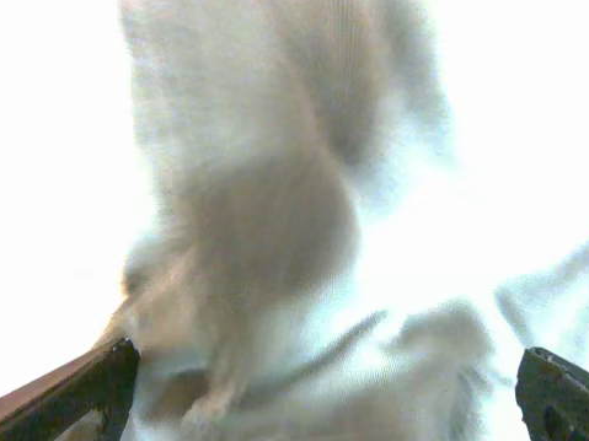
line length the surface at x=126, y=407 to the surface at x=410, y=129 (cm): 9.7
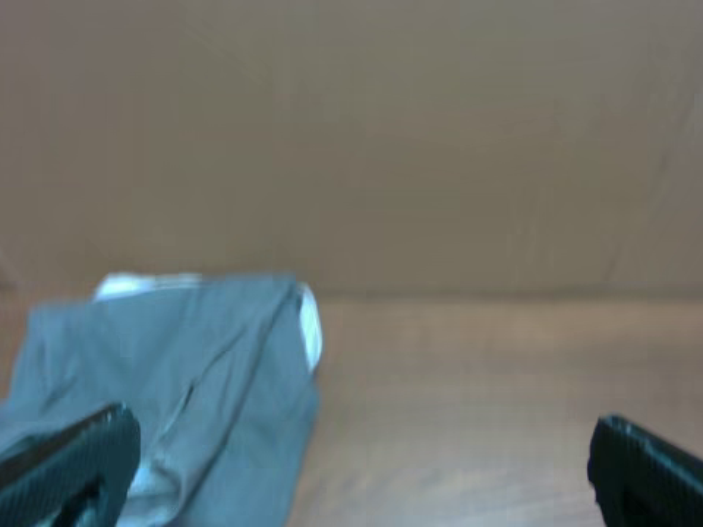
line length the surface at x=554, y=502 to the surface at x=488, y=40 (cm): 45.1
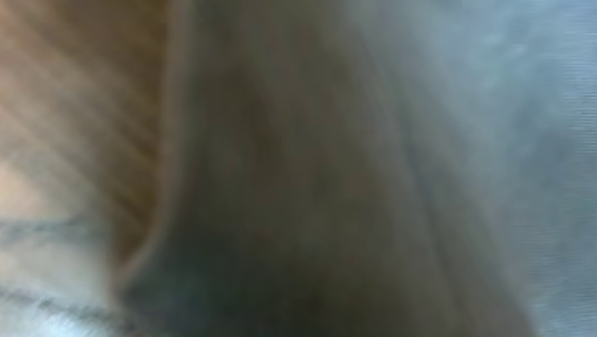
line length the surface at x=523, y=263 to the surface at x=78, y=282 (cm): 8.0
